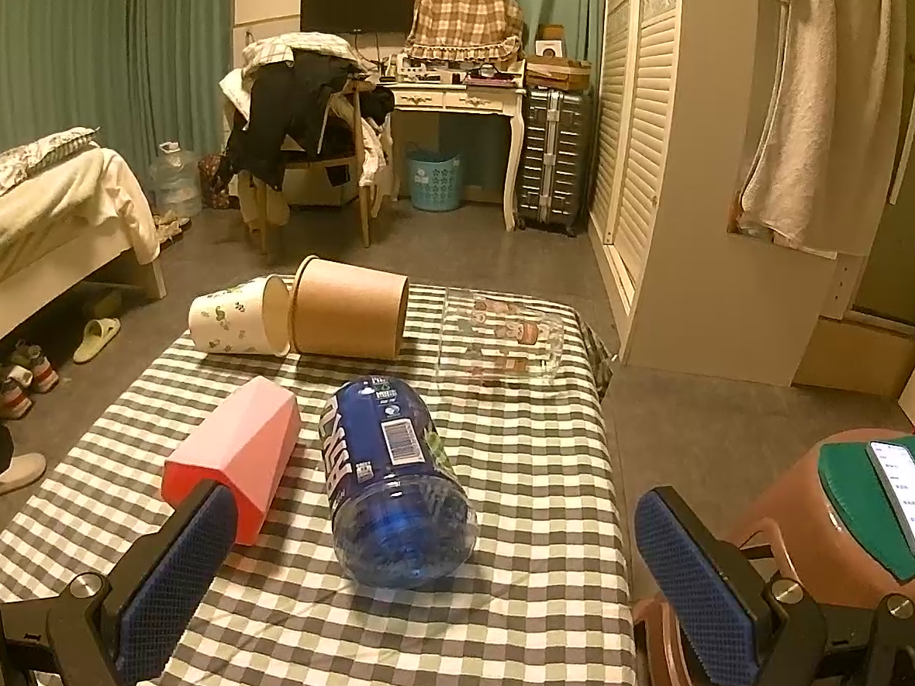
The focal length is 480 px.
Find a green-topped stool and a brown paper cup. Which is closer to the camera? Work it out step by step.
Green-topped stool: at (828, 525), depth ≈ 30.7 cm
Brown paper cup: at (346, 308), depth ≈ 37.2 cm
Depths: 30.7 < 37.2
Answer: green-topped stool
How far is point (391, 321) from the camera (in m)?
0.374
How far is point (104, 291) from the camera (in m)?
1.550
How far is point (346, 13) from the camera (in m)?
2.193
